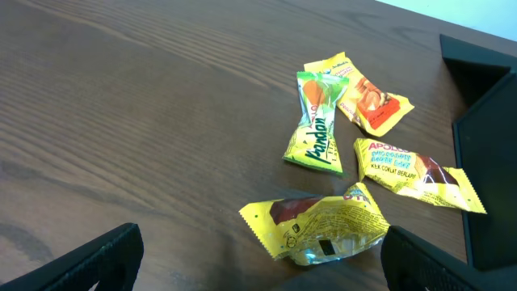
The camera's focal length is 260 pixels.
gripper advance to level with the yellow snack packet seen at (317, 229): 67 millimeters
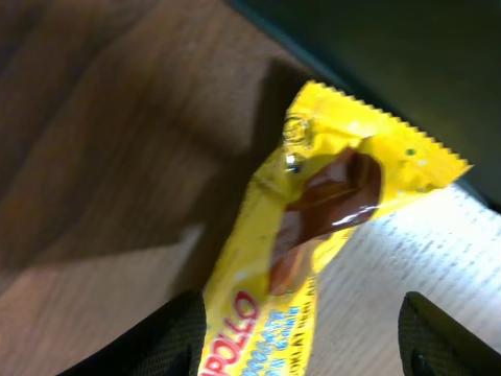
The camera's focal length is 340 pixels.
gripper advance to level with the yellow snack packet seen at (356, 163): 20 millimeters
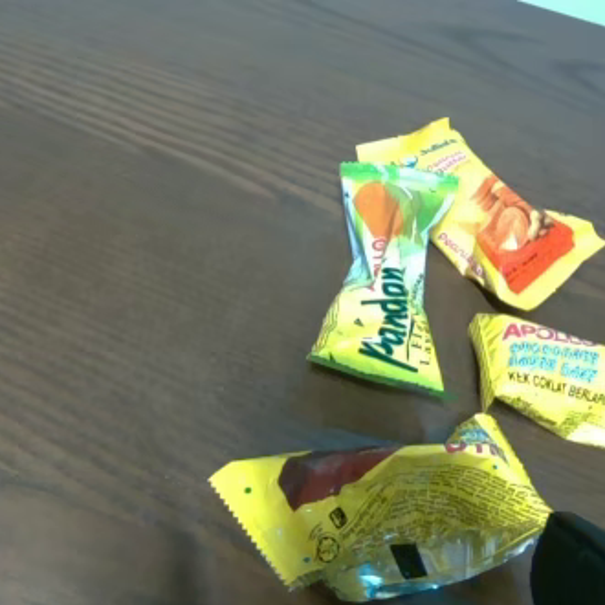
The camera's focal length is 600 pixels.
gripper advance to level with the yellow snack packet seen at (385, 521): 67 millimeters
